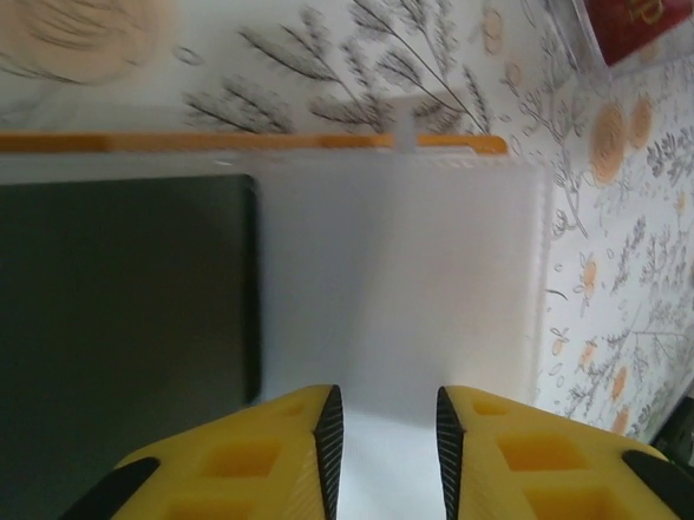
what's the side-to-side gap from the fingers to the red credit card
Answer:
90 mm to the right
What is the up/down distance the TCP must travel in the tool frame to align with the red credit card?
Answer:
77 mm up
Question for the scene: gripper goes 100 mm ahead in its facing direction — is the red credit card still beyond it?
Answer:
yes
